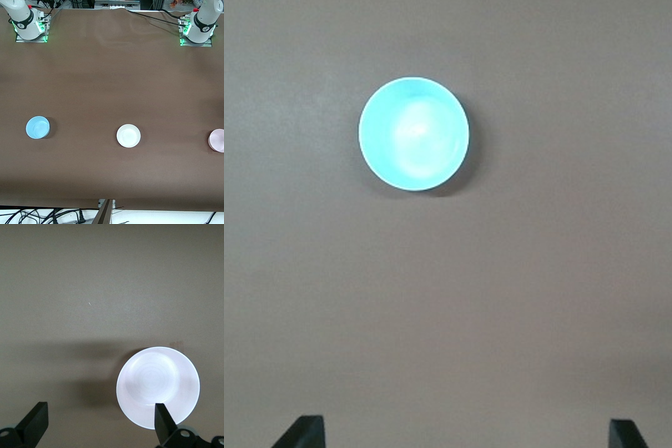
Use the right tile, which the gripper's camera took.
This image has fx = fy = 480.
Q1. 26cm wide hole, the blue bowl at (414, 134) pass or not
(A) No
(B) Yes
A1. (B)

